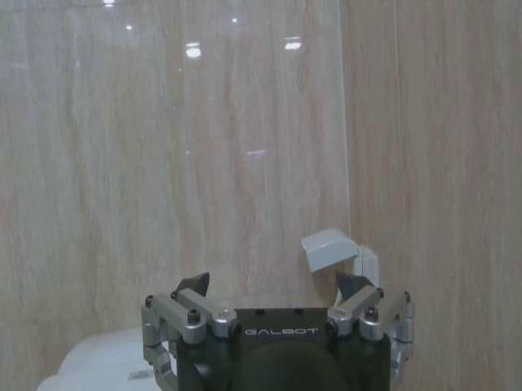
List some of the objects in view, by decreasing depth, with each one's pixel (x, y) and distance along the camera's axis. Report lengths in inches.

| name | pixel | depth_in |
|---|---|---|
| white toilet paper holder | [327, 248] | 22.8 |
| white toilet | [112, 361] | 19.8 |

